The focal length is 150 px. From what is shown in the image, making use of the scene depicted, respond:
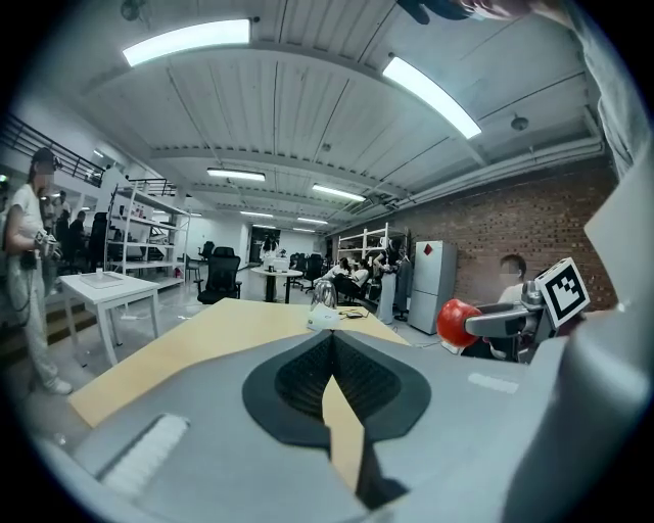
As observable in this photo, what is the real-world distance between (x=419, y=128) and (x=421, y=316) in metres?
2.721

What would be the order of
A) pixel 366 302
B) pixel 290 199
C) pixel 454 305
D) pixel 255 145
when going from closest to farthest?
pixel 454 305, pixel 255 145, pixel 366 302, pixel 290 199

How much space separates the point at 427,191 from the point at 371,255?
2065mm

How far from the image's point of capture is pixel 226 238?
4.557 metres

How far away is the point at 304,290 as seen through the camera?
4447mm

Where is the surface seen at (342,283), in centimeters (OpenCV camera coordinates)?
(27.7, 52.0, 314.5)

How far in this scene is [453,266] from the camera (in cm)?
215.8

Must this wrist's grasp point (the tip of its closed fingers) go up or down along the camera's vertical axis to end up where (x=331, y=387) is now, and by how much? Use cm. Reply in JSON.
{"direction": "down", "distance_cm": 30.7}

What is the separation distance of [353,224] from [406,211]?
6.694 feet

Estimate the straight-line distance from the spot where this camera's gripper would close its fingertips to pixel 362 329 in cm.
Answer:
70.7

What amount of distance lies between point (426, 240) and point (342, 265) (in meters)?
1.937

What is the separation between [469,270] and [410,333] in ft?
4.677

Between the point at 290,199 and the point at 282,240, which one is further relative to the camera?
the point at 282,240

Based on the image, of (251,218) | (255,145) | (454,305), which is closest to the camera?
(454,305)

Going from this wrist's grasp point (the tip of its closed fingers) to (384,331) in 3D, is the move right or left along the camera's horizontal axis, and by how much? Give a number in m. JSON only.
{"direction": "right", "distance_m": 0.272}

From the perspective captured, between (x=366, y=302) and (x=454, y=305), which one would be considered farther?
(x=366, y=302)

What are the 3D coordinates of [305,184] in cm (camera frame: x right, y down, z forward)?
(-58.9, -179.2, 348.1)

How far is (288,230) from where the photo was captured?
16.958 ft

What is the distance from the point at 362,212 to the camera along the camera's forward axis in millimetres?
4299

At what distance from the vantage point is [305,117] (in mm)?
1549

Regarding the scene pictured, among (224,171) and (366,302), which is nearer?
(224,171)

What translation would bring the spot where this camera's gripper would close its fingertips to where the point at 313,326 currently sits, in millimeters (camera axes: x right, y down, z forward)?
(-84, 265, 572)

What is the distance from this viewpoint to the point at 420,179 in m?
2.639

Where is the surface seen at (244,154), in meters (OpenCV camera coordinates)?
(-1.463, -1.796, 2.167)

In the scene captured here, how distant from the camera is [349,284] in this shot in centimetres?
305.4

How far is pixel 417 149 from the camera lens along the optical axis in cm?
185.6

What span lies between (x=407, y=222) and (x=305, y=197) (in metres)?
2.852
